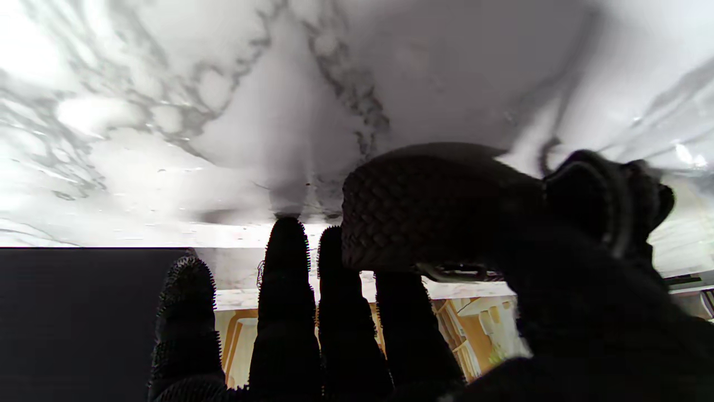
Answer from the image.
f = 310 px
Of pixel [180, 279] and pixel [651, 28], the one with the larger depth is pixel [180, 279].
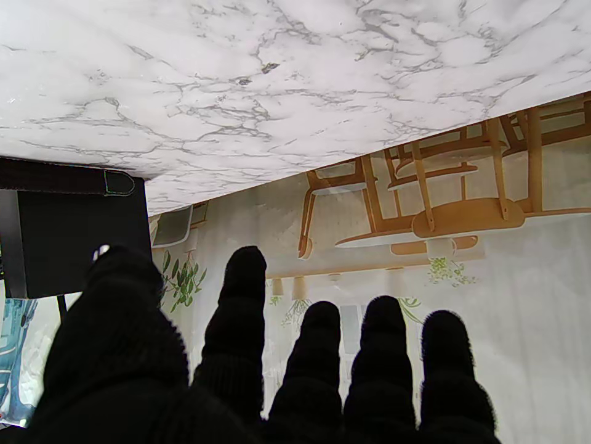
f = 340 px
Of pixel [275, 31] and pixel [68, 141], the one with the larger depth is pixel [68, 141].
